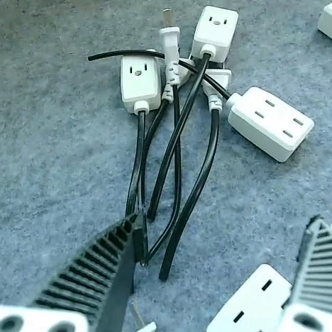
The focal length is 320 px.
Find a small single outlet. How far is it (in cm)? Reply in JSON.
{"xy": [140, 76], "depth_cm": 24.7}
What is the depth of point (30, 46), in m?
0.304
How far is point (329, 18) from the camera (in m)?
0.244
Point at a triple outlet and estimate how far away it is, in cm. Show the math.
Location: (271, 121)
Edges: (232, 95), (299, 143)
Apparent size = √((299 - 232)² + (143 - 95)²) = 82 px
Actual size ≈ 5.5 cm
Distance from the camera = focal length × actual size / apparent size = 320 × 5.5 / 82 = 21.5 cm
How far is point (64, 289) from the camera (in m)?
0.087
